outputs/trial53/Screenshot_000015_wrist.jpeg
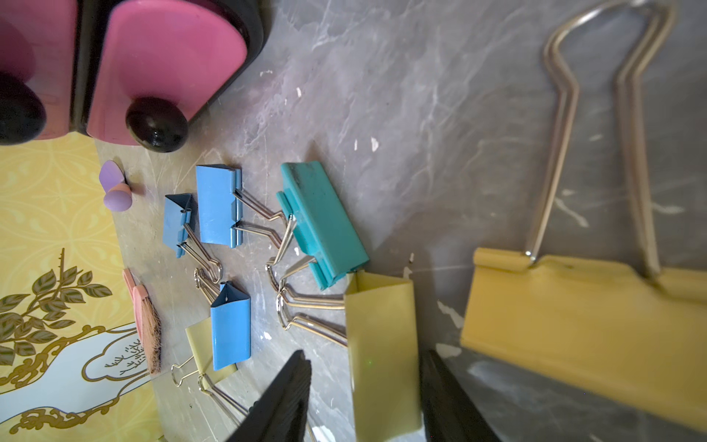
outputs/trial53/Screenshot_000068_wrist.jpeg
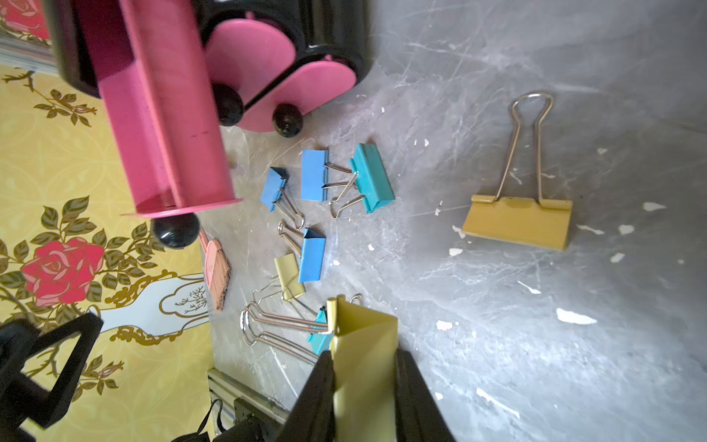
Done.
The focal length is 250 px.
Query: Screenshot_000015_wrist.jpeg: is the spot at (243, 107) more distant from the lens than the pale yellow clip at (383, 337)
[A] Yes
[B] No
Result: A
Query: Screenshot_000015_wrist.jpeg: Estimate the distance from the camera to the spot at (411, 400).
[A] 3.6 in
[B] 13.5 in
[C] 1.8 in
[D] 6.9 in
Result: A
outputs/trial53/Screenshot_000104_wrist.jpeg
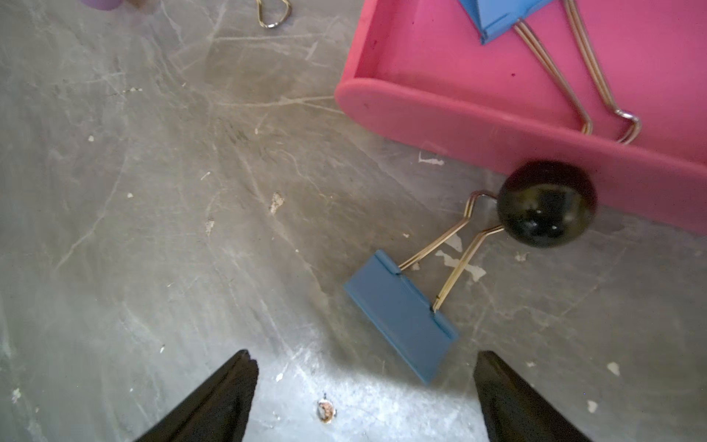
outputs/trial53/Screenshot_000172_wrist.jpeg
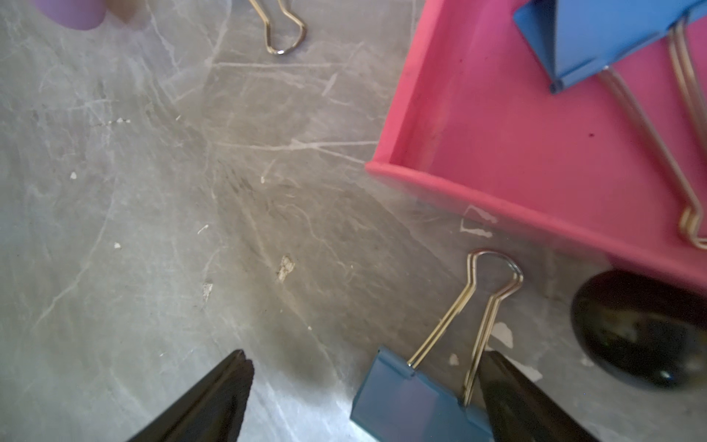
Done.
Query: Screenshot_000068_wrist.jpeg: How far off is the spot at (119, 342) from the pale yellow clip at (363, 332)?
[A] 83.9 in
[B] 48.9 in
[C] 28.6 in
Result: C
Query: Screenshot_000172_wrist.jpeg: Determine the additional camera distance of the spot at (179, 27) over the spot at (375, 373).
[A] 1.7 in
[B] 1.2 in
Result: B
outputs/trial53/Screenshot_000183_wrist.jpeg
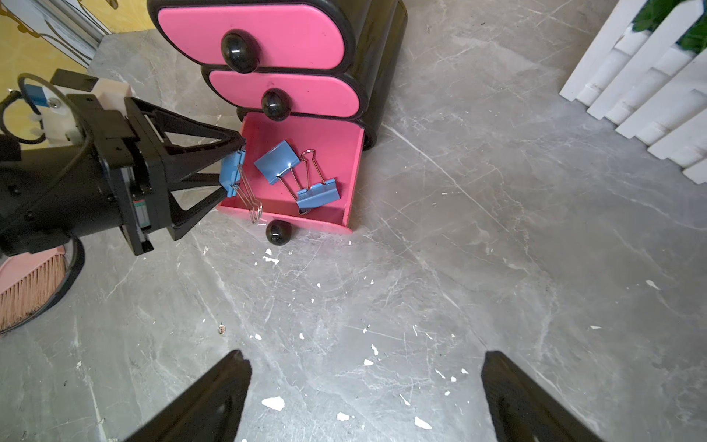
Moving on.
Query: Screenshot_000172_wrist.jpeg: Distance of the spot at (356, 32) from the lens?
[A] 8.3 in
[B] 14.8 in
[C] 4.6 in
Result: C
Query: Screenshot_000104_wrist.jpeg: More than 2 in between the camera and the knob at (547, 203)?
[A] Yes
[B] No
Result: A
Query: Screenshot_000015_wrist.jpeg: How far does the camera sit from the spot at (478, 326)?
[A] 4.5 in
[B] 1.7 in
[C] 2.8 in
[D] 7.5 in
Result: C
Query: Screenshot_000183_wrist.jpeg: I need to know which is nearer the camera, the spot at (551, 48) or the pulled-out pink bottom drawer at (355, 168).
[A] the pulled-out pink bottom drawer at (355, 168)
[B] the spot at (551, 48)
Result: A
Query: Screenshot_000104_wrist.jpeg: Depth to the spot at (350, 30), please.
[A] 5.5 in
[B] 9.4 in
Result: A
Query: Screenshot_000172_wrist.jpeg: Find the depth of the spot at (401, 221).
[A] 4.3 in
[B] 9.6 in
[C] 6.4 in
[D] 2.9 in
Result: A
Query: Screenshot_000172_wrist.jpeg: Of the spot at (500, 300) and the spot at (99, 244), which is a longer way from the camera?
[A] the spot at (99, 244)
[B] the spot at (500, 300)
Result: A
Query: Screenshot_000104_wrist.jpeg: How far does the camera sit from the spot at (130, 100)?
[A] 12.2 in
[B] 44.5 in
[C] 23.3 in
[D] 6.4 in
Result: D
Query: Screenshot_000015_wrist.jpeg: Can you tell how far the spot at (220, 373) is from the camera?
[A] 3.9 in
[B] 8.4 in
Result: B
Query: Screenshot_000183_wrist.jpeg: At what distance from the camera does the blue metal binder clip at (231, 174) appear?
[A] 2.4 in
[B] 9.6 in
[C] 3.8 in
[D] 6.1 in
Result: B
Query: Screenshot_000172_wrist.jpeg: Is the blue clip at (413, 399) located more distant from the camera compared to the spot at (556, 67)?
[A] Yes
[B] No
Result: A
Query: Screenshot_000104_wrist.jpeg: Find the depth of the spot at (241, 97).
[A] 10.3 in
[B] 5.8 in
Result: B
